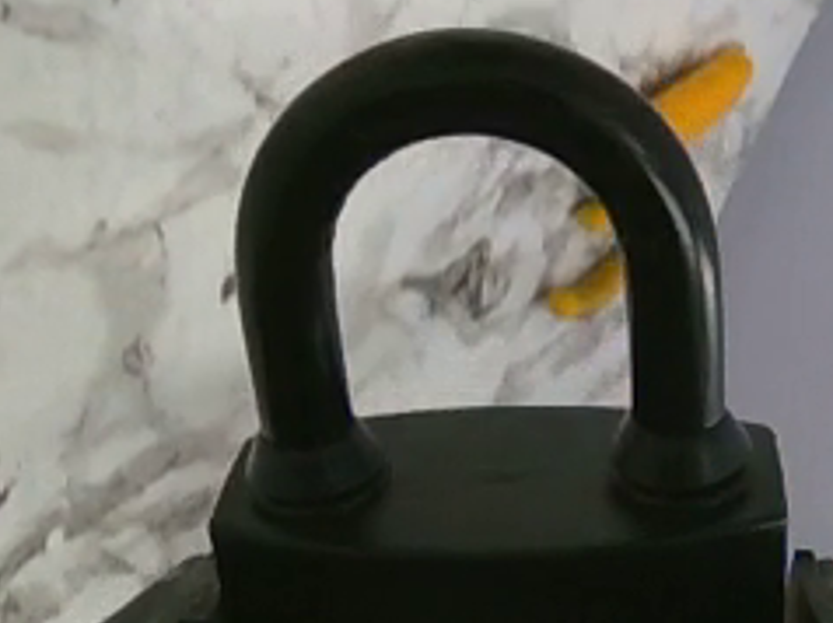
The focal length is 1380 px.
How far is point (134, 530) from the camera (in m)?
0.371
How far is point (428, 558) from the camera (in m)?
0.121
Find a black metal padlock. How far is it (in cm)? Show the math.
Location: (502, 617)
Edges: (228, 483), (778, 475)
Apparent size = sqrt((778 - 228)^2 + (483 - 475)^2) = 550 px
Actual size ≈ 5.2 cm
Distance from the camera = focal length * actual size / apparent size = 1380 * 5.2 / 550 = 13.0 cm
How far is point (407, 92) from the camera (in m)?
0.109
